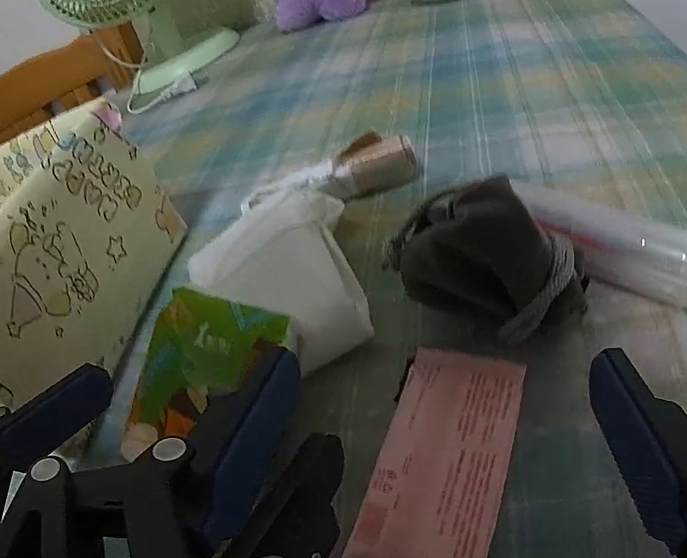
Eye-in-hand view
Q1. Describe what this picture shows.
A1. A robot gripper reaches over a plaid-covered table holding a dark drawstring pouch, a pink packet, a white tissue pack, a green packet, a decorated box and a small green fan.

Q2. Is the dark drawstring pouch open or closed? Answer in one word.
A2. Closed

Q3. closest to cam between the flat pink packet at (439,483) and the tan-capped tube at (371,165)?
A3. flat pink packet

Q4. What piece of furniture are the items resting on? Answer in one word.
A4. Table

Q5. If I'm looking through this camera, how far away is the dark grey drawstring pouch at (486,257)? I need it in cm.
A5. 13.1

